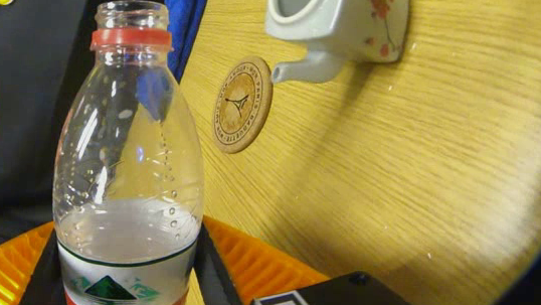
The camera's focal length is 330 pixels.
- What's the depth of pixel (136, 150) in this frame? [cm] Round it.
- approximately 9 cm
- how far pixel (14, 81) from pixel (179, 233)
[cm] Round it.
- approximately 60 cm
- How far does pixel (14, 81) lie from the point of view of this shot? [cm] Round it.
- approximately 46 cm
- Pixel (97, 166) or pixel (32, 35): which one is nearer the camera?
- pixel (97, 166)
- distance camera pixel (179, 233)
[cm] Round it.
- approximately 11 cm
- I want to know how far pixel (38, 31) is from the camera. [cm] Round it.
- approximately 43 cm
- Straight-line distance, pixel (150, 223) to pixel (136, 150)? [cm] Round it.
- approximately 3 cm
- Give me the depth of pixel (150, 223). [cm] Round it.
- approximately 10 cm
